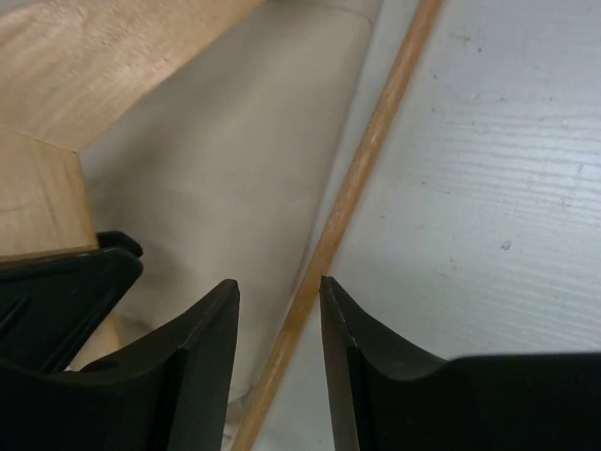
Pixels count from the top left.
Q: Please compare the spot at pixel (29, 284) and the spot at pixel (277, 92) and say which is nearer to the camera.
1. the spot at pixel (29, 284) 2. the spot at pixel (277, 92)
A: 1.
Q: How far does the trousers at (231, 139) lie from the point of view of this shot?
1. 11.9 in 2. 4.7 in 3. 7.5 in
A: 3.
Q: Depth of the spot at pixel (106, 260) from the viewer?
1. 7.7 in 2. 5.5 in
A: 2.
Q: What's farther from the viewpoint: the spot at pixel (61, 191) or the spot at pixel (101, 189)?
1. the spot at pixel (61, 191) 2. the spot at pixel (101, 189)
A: 2.
